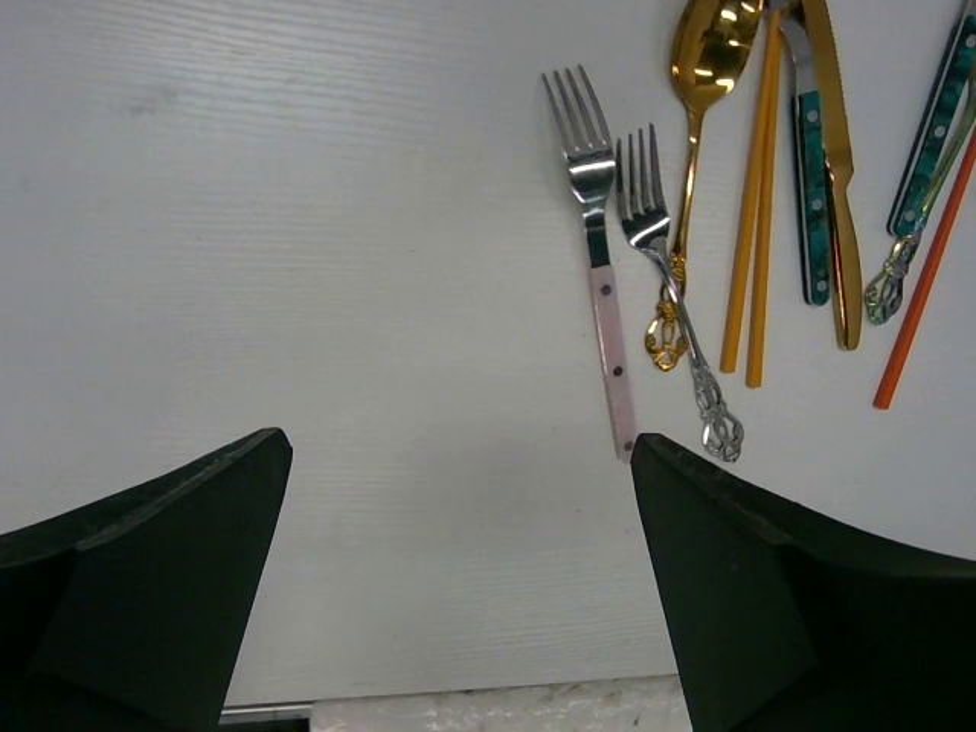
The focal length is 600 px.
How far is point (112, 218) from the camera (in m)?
0.277
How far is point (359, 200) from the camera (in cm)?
29.3
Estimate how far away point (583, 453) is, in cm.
34.4
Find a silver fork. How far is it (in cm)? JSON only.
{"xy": [642, 206], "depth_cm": 31.4}
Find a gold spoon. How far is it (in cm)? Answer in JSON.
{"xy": [717, 29], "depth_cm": 27.8}
